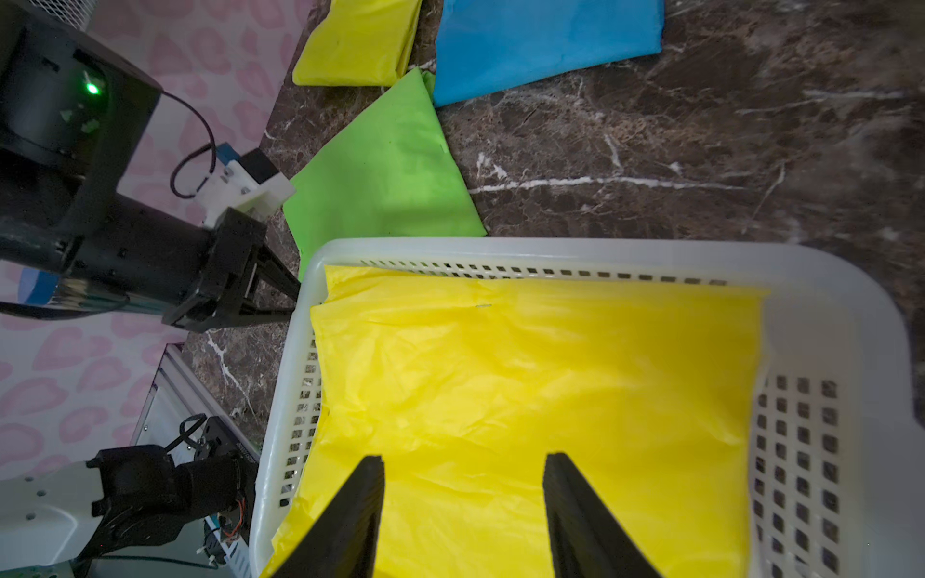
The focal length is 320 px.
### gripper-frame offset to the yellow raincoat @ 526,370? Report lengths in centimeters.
Right: 4.1 cm / down: 4.5 cm / forward: 9.8 cm.

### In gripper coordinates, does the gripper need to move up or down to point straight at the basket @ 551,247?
Up.

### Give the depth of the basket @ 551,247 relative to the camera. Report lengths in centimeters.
18.6 cm.

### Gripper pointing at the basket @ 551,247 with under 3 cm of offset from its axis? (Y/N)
N.

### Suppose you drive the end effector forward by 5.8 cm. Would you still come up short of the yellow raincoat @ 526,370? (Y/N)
Y.

